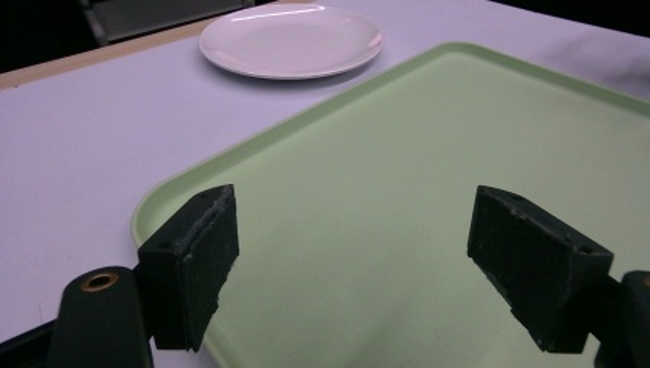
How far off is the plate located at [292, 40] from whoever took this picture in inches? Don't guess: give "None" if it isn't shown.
15.4

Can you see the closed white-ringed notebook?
No.

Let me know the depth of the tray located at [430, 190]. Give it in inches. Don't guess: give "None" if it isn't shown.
9.0

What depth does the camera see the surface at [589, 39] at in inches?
16.7

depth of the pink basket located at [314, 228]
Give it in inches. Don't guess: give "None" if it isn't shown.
None

